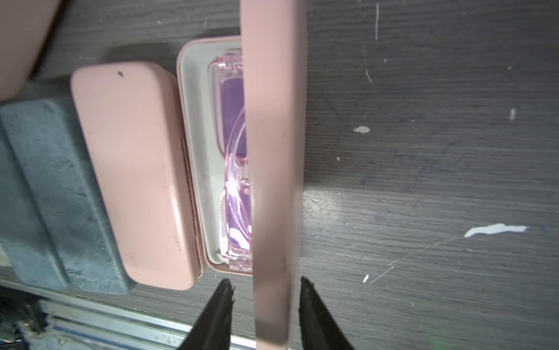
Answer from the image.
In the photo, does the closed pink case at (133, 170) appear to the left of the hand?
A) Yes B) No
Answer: A) Yes
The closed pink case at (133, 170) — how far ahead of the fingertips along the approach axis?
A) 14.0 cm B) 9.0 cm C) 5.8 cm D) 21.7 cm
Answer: C) 5.8 cm
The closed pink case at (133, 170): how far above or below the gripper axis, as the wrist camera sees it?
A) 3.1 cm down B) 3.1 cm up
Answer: B) 3.1 cm up
